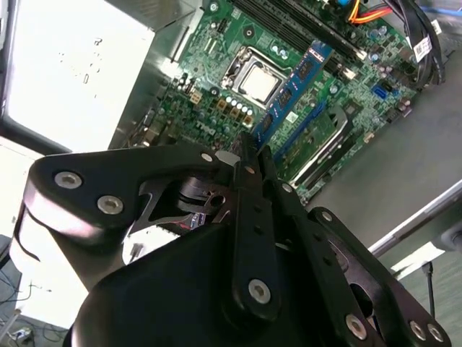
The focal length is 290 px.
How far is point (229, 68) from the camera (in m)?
0.317
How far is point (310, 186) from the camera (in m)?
0.397
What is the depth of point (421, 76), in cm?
25.4
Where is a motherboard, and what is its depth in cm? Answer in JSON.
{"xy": [247, 46], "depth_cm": 30.4}
